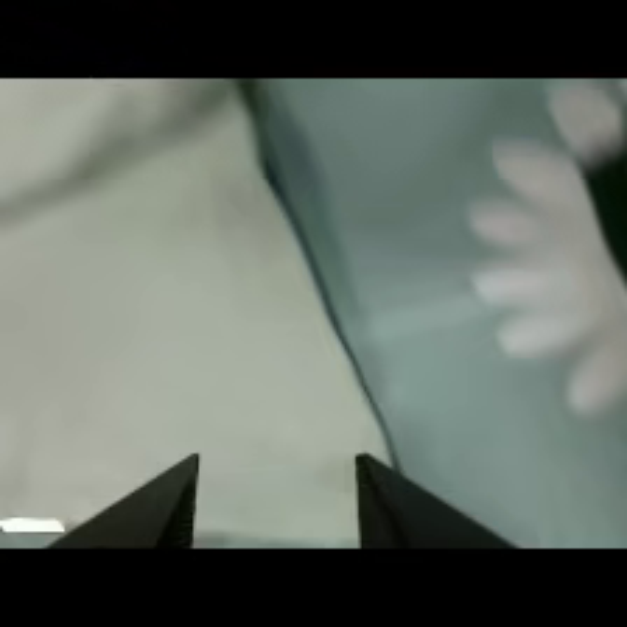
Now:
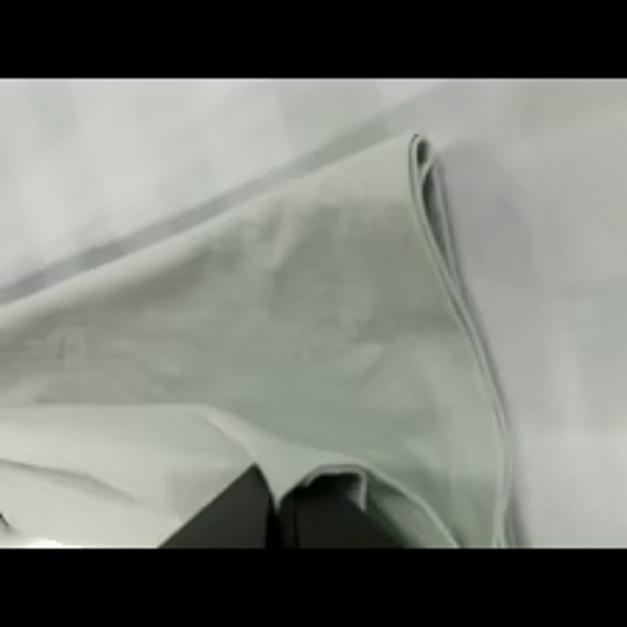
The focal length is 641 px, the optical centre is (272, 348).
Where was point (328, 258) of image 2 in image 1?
out of view
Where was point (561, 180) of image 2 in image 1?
out of view
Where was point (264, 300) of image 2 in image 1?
out of view
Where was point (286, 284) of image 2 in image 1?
out of view
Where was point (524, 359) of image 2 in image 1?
out of view
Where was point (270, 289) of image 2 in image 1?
out of view
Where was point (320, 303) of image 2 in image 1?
out of view
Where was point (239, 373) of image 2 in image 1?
out of view
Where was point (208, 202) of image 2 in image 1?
out of view
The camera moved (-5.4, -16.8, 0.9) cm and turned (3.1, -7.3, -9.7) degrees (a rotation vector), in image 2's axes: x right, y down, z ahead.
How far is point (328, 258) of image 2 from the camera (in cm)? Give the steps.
Same point in image 1: out of view, so can't triangulate
Depth ≈ 21.4 cm
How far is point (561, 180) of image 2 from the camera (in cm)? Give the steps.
Same point in image 1: out of view, so can't triangulate
Depth ≈ 17.3 cm
